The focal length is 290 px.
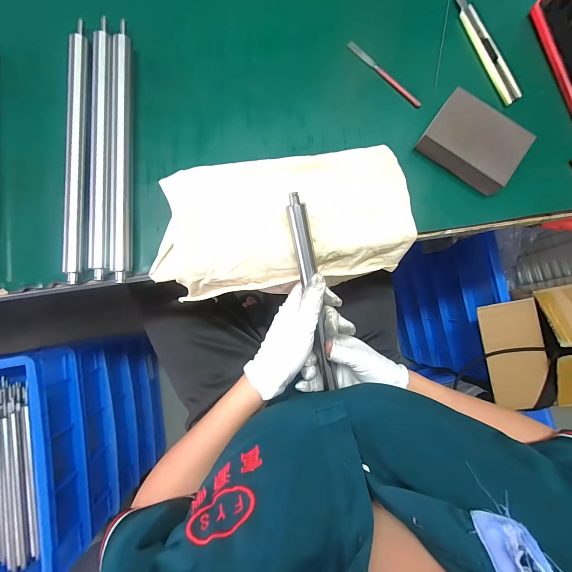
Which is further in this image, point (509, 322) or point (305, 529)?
point (509, 322)

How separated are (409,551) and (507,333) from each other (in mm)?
457

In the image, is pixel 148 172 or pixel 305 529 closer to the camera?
pixel 305 529

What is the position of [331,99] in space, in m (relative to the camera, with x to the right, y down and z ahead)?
(0.050, -0.205, 0.316)

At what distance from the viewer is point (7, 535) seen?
491mm

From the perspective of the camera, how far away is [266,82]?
320 mm

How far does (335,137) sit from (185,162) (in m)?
0.16

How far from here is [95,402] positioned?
0.66m

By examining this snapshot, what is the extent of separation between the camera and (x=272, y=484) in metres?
0.20

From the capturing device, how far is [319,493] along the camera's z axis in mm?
194

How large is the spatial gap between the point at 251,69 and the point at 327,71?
0.09m

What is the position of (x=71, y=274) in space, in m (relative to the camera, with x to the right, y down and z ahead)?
(-0.204, -0.011, 0.273)

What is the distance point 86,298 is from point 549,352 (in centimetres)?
168.2

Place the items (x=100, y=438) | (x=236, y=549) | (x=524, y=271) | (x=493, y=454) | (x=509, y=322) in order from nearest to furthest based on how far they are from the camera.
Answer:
(x=236, y=549) → (x=493, y=454) → (x=509, y=322) → (x=524, y=271) → (x=100, y=438)

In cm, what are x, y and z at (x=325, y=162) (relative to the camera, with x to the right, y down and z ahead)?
(4.0, -12.7, 29.6)

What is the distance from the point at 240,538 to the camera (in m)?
0.18

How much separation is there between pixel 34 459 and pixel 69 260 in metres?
0.45

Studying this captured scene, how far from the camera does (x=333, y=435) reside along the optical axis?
0.22 m

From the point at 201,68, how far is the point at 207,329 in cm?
33.7

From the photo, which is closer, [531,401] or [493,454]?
[493,454]

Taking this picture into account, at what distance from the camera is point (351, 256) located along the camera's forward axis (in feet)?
1.02

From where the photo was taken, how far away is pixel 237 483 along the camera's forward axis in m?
0.21

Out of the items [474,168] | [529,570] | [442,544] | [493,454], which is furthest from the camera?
[474,168]
